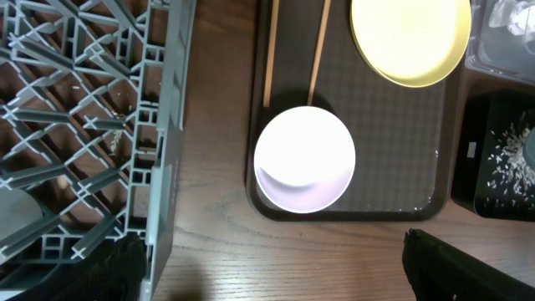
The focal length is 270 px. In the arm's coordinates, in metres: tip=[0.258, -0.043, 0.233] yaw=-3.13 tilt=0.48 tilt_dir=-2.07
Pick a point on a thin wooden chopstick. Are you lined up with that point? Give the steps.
Thin wooden chopstick: at (322, 33)
Going straight down, the gripper lands at: (219, 169)
Error right in the image ≈ 0.127 m
Error up in the image ≈ 0.173 m
Image right, in the arm's axes = (cos(yaw), sin(yaw)) = (cos(-3.13), sin(-3.13)) = (-1.000, -0.012)
Image up, in the arm's axes = (-sin(yaw), cos(yaw)) = (0.012, -1.000)
Move = error right * image right + error up * image up = 0.127 * (-1.000, -0.012) + 0.173 * (0.012, -1.000) = (-0.125, -0.175) m
Goal = tip + move = (0.258, -0.043) + (-0.125, -0.175) = (0.133, -0.218) m
Distance to move = sqrt((-0.125)^2 + (-0.175)^2) = 0.215 m
Lined up (within 0.02 m)? 0.215 >= 0.02, so no
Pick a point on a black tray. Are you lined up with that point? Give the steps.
Black tray: at (398, 118)
Going straight down, the gripper lands at: (219, 169)
Error right in the image ≈ 0.247 m
Error up in the image ≈ 0.068 m
Image right, in the arm's axes = (cos(yaw), sin(yaw)) = (cos(-3.13), sin(-3.13)) = (-1.000, -0.012)
Image up, in the arm's axes = (-sin(yaw), cos(yaw)) = (0.012, -1.000)
Move = error right * image right + error up * image up = 0.247 * (-1.000, -0.012) + 0.068 * (0.012, -1.000) = (-0.246, -0.071) m
Goal = tip + move = (0.258, -0.043) + (-0.246, -0.071) = (0.012, -0.114) m
Distance to move = sqrt((-0.246)^2 + (-0.071)^2) = 0.256 m
Lined up (within 0.02 m)? 0.256 >= 0.02, so no
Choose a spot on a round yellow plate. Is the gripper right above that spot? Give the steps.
Round yellow plate: at (411, 33)
Going straight down, the gripper lands at: (219, 169)
Error right in the image ≈ 0.261 m
Error up in the image ≈ 0.187 m
Image right, in the arm's axes = (cos(yaw), sin(yaw)) = (cos(-3.13), sin(-3.13)) = (-1.000, -0.012)
Image up, in the arm's axes = (-sin(yaw), cos(yaw)) = (0.012, -1.000)
Move = error right * image right + error up * image up = 0.261 * (-1.000, -0.012) + 0.187 * (0.012, -1.000) = (-0.259, -0.190) m
Goal = tip + move = (0.258, -0.043) + (-0.259, -0.190) = (-0.001, -0.233) m
Distance to move = sqrt((-0.259)^2 + (-0.190)^2) = 0.321 m
Lined up (within 0.02 m)? 0.321 >= 0.02, so no
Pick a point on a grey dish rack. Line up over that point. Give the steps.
Grey dish rack: at (78, 58)
Going straight down, the gripper lands at: (219, 169)
Error right in the image ≈ -0.142 m
Error up in the image ≈ 0.117 m
Image right, in the arm's axes = (cos(yaw), sin(yaw)) = (cos(-3.13), sin(-3.13)) = (-1.000, -0.012)
Image up, in the arm's axes = (-sin(yaw), cos(yaw)) = (0.012, -1.000)
Move = error right * image right + error up * image up = -0.142 * (-1.000, -0.012) + 0.117 * (0.012, -1.000) = (0.143, -0.115) m
Goal = tip + move = (0.258, -0.043) + (0.143, -0.115) = (0.401, -0.158) m
Distance to move = sqrt(0.143^2 + (-0.115)^2) = 0.184 m
Lined up before moving (within 0.02 m)? 0.184 >= 0.02, so no
